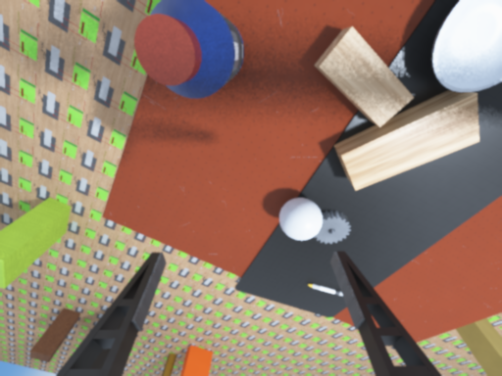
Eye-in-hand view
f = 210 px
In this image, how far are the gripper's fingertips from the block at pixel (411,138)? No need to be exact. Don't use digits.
twenty-one centimetres
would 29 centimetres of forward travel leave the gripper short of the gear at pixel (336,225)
no
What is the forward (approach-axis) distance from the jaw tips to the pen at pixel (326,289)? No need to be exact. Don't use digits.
fourteen centimetres
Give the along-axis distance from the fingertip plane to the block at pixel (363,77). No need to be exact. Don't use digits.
fourteen centimetres
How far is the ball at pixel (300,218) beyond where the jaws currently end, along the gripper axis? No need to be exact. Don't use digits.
eleven centimetres
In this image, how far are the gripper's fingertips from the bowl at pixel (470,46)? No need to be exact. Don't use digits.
twenty-seven centimetres
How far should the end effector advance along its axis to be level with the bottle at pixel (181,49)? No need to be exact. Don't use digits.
five centimetres
